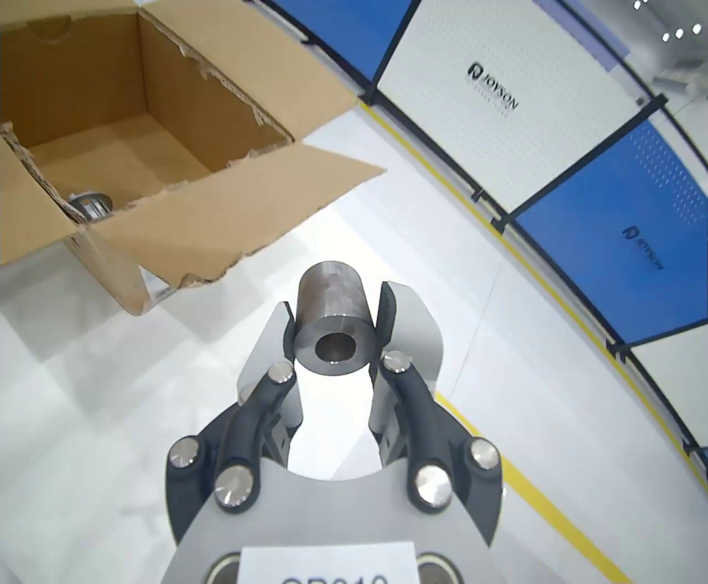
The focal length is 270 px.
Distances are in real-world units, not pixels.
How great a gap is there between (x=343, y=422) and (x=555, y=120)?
7.284 ft

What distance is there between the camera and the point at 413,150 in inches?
81.58

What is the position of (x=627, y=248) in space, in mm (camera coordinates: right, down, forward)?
(1999, -335, 1716)

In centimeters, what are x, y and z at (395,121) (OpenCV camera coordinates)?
(44.6, -144.8, 216.4)

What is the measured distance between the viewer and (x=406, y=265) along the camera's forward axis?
145.4 cm

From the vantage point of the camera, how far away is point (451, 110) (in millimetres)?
1855

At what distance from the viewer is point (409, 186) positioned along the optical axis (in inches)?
71.45

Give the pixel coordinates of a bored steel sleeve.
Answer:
(327, 293)

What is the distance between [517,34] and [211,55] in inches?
80.87

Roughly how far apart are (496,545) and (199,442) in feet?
4.70

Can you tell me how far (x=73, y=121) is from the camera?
36.4 centimetres

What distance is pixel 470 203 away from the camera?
2086mm

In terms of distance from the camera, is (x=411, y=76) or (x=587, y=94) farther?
(x=411, y=76)

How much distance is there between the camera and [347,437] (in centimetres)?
36.2

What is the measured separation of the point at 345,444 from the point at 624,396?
2662 mm

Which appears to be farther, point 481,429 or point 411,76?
point 411,76

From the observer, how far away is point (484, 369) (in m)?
1.36

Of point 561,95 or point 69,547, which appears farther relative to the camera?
point 561,95
